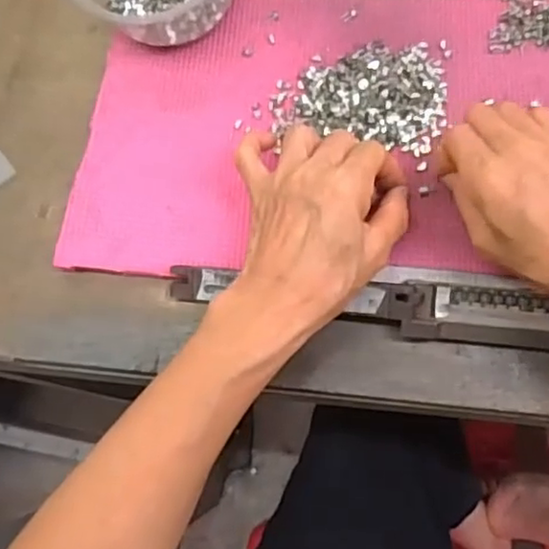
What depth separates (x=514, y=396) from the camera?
37.5 centimetres

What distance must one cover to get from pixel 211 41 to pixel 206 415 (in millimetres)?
261

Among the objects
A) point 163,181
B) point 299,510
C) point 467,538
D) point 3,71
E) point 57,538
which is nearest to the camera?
point 57,538

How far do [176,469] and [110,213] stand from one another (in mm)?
171

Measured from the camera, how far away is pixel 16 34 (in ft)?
1.57

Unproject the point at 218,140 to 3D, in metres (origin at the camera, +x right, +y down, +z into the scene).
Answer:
(-0.037, -0.089, 0.427)

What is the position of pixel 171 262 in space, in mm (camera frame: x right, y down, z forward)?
(-63, -9, 409)

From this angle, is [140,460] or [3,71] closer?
[140,460]

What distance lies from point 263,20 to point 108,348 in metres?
0.24

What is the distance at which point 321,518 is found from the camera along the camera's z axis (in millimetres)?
577

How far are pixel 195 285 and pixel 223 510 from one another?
73.0 centimetres

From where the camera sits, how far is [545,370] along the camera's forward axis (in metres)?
0.38

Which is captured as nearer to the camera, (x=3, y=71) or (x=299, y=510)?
(x=3, y=71)

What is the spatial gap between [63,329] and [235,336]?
0.14 m

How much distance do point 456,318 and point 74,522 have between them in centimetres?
22.3

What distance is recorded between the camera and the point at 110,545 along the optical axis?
12.58 inches

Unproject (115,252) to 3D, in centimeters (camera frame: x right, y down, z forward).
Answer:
(-9.8, -1.5, 41.3)

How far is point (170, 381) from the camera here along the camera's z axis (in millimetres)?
342

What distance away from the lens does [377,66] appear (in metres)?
0.42

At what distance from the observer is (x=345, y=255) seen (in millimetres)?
337

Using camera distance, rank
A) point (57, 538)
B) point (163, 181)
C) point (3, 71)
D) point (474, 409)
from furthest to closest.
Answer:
point (3, 71)
point (163, 181)
point (474, 409)
point (57, 538)

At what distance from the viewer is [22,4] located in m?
0.49

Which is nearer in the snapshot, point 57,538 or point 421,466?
point 57,538
